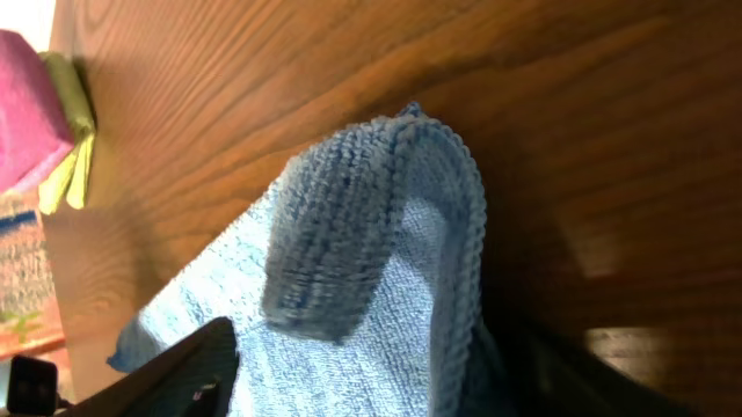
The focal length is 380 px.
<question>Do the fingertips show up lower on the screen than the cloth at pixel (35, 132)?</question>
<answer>yes</answer>
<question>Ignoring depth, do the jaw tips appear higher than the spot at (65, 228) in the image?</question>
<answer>no</answer>
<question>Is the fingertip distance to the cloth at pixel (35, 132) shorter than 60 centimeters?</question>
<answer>yes</answer>
